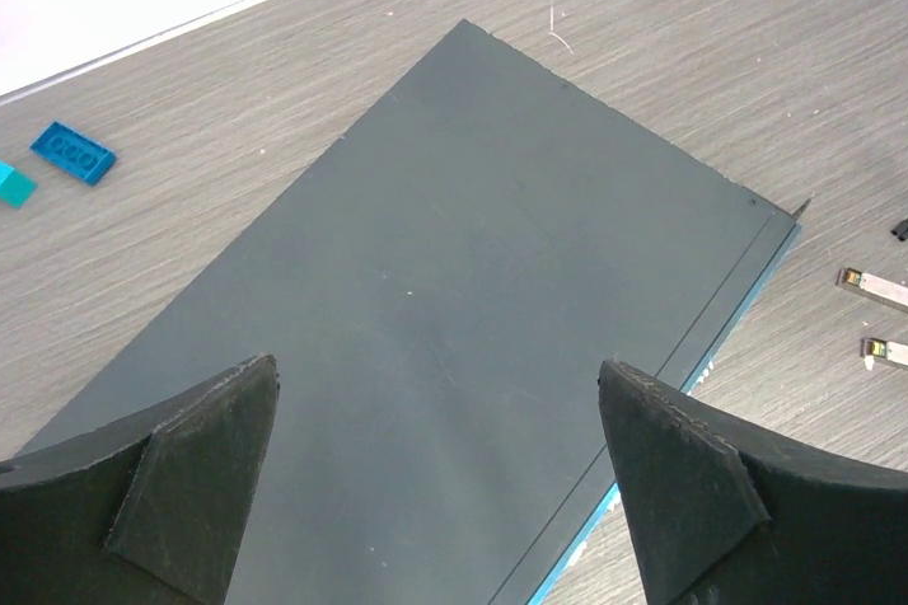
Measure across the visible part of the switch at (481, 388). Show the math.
Physical size ≈ 28.1 cm
Edges: (254, 222), (611, 483)
Apparent size = √((611 − 254)² + (483 − 222)²) = 442 px
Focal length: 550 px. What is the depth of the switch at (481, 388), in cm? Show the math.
Depth = focal length × physical size ÷ apparent size = 550 × 28.1 ÷ 442 = 35.0 cm
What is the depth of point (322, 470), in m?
0.32
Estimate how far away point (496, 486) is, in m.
0.31
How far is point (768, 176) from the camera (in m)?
0.42
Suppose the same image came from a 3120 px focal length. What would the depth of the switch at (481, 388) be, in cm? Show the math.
Depth = focal length × physical size ÷ apparent size = 3120 × 28.1 ÷ 442 = 198.4 cm
